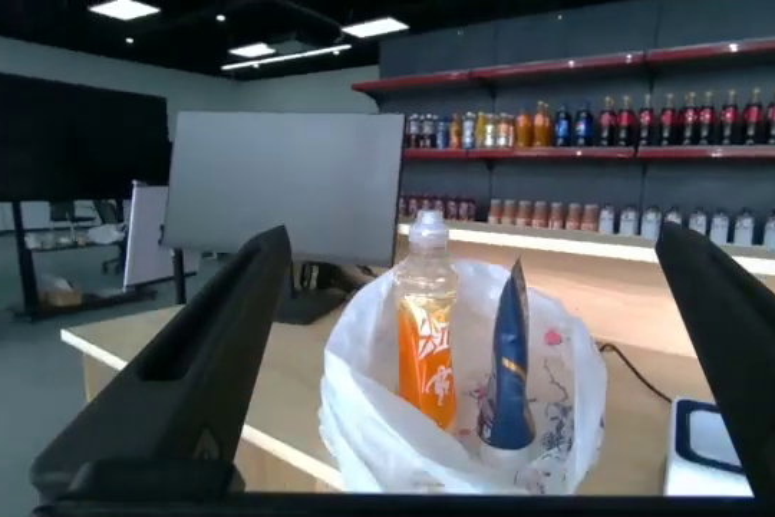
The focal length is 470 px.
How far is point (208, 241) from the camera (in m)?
0.923
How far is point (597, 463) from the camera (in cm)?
43.7
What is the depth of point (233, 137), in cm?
87.8
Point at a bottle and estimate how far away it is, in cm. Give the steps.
Location: (424, 273)
Opposite edges: (398, 320), (449, 320)
Apparent size = 449 - 398 = 51 px
Physical size: about 5.0 cm
Depth = focal length * physical size / apparent size = 470 * 5.0 / 51 = 46.1 cm
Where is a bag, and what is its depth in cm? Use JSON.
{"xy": [392, 450], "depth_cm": 34.2}
